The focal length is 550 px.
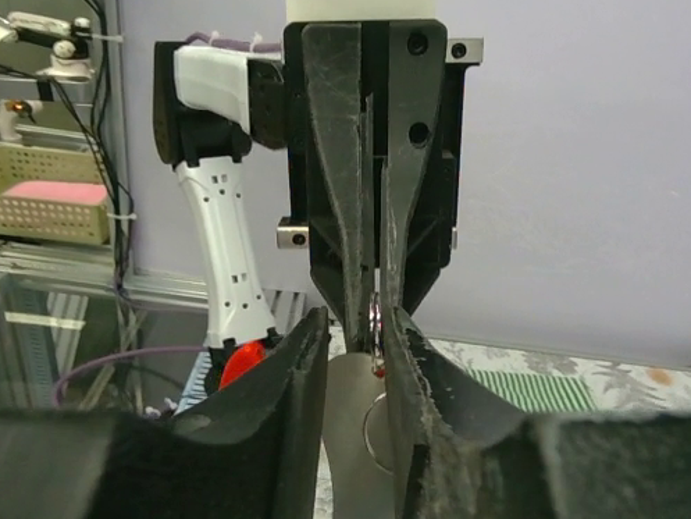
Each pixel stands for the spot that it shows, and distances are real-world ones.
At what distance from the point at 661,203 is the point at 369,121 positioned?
77.4 centimetres

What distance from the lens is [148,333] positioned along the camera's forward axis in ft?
2.676

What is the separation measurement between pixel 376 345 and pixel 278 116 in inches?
8.92

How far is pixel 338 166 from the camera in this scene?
0.615ft

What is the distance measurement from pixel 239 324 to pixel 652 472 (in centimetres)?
54.6

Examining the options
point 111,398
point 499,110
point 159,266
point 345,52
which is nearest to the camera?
point 345,52

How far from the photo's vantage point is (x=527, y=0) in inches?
26.79

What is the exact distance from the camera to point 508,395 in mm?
758

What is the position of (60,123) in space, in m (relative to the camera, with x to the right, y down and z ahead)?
(-0.662, -0.317, 1.265)

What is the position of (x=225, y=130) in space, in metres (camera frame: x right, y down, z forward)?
(-0.122, -0.133, 0.558)

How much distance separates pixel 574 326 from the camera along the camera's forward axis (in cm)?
92.5

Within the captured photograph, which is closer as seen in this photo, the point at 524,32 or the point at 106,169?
the point at 524,32

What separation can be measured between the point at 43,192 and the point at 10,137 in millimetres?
402

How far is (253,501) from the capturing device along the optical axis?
5.6 centimetres

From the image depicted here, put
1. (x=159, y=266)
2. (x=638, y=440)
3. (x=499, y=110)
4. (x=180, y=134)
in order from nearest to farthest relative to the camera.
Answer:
(x=638, y=440), (x=180, y=134), (x=499, y=110), (x=159, y=266)

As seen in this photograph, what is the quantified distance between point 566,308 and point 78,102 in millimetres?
811

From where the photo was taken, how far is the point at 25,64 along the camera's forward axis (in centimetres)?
171.0

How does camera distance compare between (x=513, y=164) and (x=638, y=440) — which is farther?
(x=513, y=164)

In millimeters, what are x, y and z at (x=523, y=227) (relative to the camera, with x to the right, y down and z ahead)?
(277, -50, 838)

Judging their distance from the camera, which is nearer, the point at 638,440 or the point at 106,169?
the point at 638,440

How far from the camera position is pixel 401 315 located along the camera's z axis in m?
0.137

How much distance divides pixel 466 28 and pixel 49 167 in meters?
0.860

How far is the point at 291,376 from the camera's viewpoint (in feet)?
0.314
